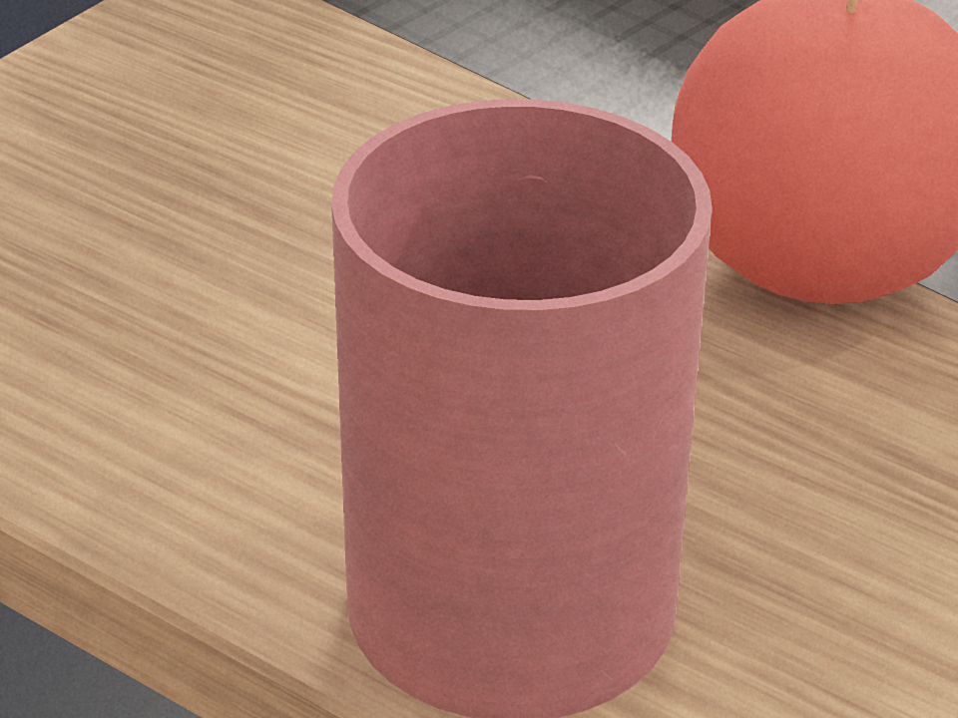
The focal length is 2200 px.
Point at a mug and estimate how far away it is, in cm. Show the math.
Pixel: (517, 404)
Endpoints: (339, 408), (694, 408)
Apparent span = 694 − 339 = 355 px
Physical span ≈ 7.1 cm
Distance from the camera = focal length × physical span ÷ apparent span = 2200 × 7.1 ÷ 355 = 44.0 cm
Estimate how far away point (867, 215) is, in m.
0.53
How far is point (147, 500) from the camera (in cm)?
51.5
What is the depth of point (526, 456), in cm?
41.6
